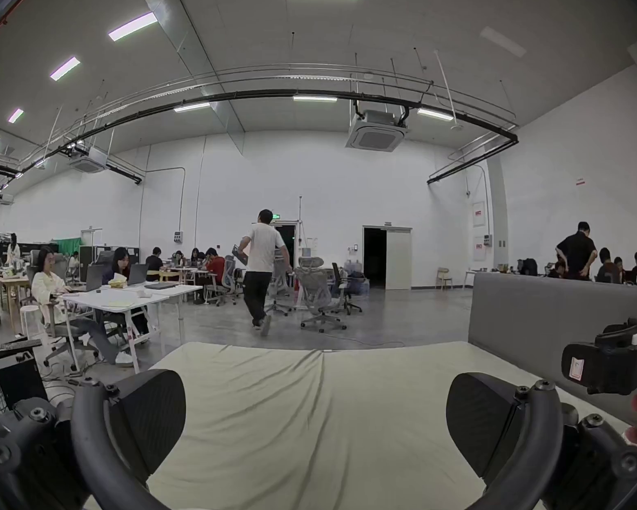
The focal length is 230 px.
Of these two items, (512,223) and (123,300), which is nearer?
(123,300)

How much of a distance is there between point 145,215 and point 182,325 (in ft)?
21.074

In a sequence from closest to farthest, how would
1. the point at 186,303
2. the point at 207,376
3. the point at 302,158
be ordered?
the point at 207,376 < the point at 186,303 < the point at 302,158

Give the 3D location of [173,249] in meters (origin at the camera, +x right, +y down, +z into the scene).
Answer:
(-4.463, -0.193, 6.301)

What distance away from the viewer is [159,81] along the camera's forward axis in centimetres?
313.1

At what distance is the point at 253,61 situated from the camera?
326.9cm

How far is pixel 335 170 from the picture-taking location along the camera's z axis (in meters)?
6.718

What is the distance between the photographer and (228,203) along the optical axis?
6477 millimetres

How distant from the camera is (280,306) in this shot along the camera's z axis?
4283 millimetres

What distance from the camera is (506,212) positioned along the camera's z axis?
547.8cm

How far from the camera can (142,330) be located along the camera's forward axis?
4.530 feet

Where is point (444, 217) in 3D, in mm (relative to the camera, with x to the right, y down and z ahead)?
(4171, -1244, 6914)

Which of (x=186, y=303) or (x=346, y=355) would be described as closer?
(x=346, y=355)

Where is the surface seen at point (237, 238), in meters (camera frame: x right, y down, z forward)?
(-2.384, -0.488, 6.542)

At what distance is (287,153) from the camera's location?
6610 mm

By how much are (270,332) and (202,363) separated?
204.5cm

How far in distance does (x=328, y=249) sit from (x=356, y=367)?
18.695 feet

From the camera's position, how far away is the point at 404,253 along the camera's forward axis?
6921mm

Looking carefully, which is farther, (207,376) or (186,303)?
(186,303)

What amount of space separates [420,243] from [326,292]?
16.425 feet

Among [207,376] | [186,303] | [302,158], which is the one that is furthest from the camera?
[302,158]

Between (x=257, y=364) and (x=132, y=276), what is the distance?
5.662ft

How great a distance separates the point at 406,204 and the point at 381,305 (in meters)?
3.592
